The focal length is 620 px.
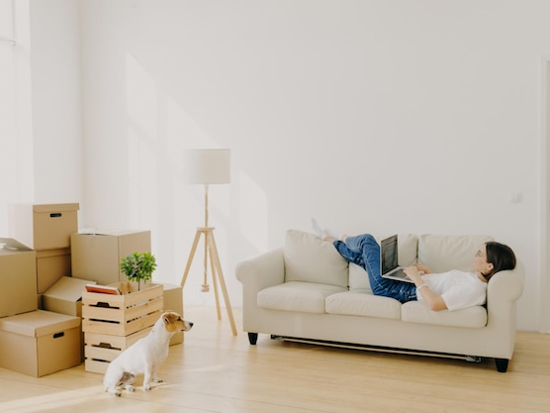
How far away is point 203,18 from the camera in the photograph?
576cm

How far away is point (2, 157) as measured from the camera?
566cm

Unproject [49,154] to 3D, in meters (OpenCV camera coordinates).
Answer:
(-2.15, -0.49, 5.97)

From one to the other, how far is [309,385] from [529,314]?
6.92 feet

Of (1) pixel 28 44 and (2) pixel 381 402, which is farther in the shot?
(1) pixel 28 44

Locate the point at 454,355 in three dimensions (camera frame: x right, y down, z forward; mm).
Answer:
(1213, 1003, 4221)

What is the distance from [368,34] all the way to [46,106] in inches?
121

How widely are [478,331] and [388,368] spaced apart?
24.3 inches

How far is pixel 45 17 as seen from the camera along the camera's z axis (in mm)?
5848

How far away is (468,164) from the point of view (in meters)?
4.94

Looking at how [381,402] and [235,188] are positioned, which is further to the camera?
[235,188]

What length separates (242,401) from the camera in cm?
346

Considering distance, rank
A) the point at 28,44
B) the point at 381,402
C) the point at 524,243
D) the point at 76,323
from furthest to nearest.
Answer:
the point at 28,44 → the point at 524,243 → the point at 76,323 → the point at 381,402

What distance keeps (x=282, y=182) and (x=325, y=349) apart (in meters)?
1.64

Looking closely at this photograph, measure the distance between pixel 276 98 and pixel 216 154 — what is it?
0.95m

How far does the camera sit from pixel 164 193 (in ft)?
19.6

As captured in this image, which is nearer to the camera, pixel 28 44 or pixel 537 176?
pixel 537 176

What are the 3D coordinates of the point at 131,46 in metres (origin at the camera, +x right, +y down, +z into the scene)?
(-1.41, -1.56, 6.09)

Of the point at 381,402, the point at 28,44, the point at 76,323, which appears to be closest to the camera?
the point at 381,402

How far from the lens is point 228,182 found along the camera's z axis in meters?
5.05

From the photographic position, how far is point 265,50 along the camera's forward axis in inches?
219

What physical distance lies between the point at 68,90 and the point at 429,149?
354 centimetres

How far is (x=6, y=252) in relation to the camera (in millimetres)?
4165
